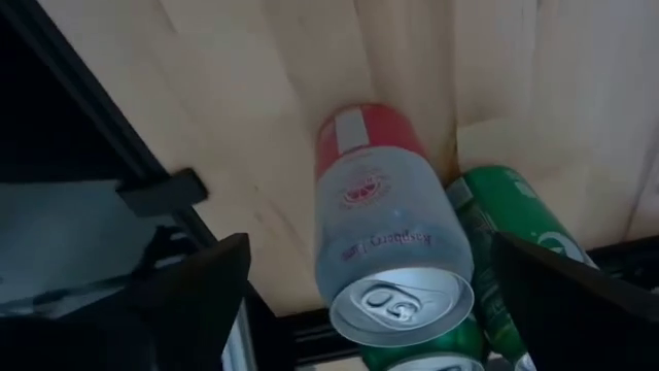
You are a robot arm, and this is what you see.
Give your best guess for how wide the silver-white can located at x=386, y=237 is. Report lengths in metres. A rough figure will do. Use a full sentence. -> The silver-white can located at x=386, y=237 is roughly 0.06 metres across.
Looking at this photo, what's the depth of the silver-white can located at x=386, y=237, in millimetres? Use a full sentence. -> The depth of the silver-white can located at x=386, y=237 is 117 millimetres.
